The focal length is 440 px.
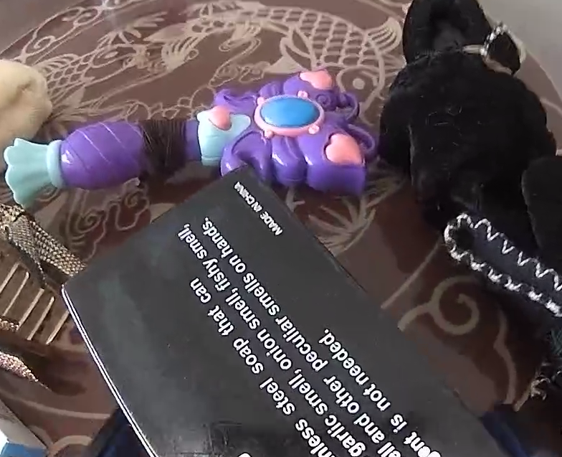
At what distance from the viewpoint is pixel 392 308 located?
0.127m

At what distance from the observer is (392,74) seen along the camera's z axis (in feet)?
0.605

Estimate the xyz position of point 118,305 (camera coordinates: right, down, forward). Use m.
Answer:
(-0.038, 0.017, 0.096)

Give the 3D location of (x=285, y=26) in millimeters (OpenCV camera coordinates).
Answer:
(1, -104, 209)

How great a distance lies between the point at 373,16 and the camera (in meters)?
0.212

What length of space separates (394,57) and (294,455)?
0.579 feet

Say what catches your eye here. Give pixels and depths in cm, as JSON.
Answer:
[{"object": "black box", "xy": [292, 402], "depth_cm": 8.2}, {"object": "soft plush", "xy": [523, 237], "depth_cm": 10.1}]

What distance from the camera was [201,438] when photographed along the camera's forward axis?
0.263ft

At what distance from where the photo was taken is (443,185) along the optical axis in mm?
116

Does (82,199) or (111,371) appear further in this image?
(82,199)

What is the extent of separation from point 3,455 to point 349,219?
0.129 meters

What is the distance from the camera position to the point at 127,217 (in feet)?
0.500

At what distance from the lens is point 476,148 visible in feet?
0.360

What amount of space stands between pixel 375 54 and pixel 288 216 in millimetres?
126

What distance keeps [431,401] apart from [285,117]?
0.100 meters

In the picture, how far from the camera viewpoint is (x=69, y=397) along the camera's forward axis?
0.119 metres

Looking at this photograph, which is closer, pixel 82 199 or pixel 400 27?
pixel 82 199
